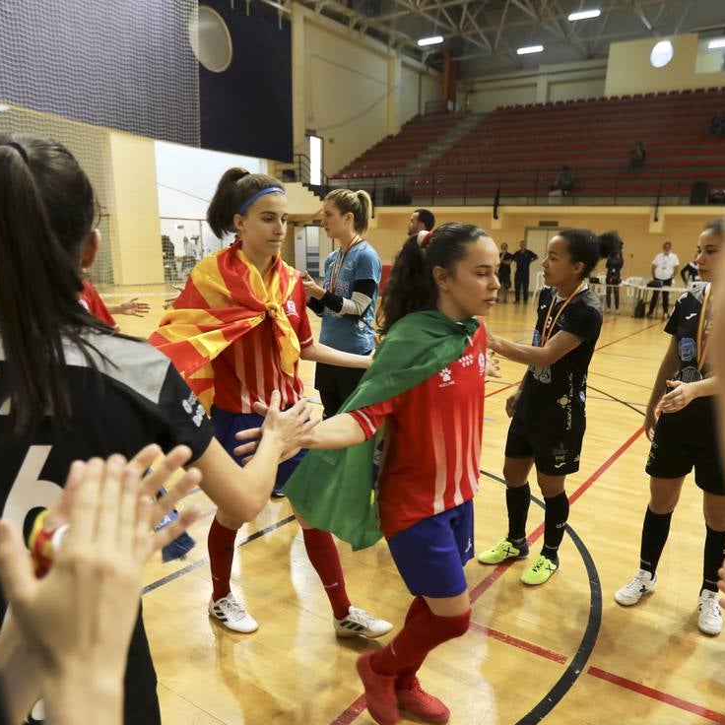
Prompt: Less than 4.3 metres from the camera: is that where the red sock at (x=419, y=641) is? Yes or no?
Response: yes

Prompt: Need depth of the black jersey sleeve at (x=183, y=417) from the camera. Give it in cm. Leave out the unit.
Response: 148.5

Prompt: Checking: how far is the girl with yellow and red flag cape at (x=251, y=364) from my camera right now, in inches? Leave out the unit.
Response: 115.2

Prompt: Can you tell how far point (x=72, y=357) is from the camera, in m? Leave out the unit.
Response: 1.414

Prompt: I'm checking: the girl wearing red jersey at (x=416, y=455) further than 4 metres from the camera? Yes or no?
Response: no

